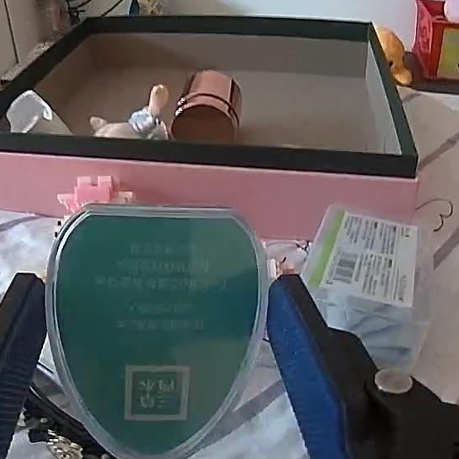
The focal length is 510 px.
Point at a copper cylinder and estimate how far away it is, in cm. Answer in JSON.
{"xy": [206, 116], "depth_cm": 33.5}
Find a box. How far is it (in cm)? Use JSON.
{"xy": [326, 134], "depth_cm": 37.2}
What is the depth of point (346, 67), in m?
0.451
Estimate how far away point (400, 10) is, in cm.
129.0
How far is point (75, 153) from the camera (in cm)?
29.5
